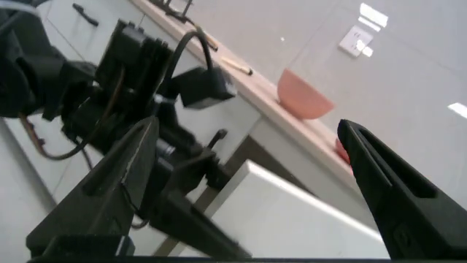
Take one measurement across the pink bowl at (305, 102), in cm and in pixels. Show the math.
True size ≈ 12.3 cm
Opposite edges: (278, 82), (321, 115)
Apparent size = √((321 - 278)² + (115 - 82)²) = 54 px
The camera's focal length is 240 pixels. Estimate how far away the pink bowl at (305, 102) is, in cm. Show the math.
Distance = focal length × true size / apparent size = 240 × 12.3 / 54 = 54.7 cm
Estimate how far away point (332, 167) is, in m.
0.405
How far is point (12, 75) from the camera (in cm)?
18.9
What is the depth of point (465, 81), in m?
0.771
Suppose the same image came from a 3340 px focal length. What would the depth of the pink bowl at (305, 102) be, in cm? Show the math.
Distance = focal length × true size / apparent size = 3340 × 12.3 / 54 = 760.8 cm
